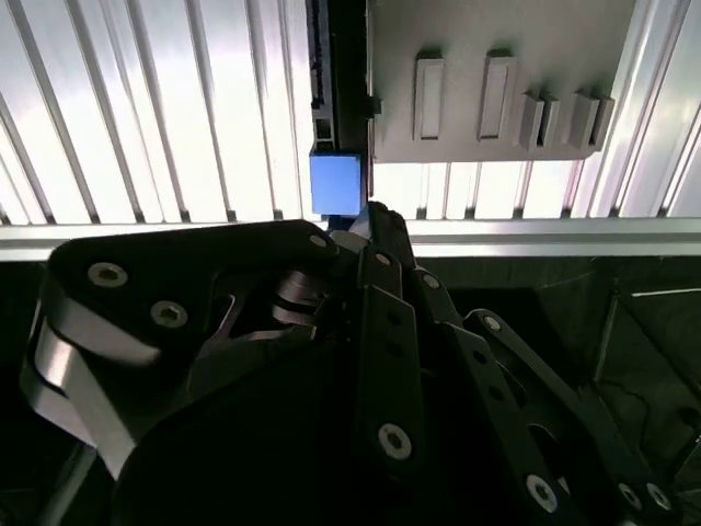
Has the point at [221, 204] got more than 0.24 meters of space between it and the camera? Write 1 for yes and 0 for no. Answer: 1
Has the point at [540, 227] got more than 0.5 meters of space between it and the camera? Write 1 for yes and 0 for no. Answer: 0
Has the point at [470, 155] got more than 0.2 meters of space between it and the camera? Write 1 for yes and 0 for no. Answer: 1
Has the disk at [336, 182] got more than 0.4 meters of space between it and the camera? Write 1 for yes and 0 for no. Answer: 0
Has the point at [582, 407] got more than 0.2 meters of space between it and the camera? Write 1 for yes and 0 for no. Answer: 0
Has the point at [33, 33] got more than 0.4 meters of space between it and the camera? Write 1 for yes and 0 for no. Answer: 0
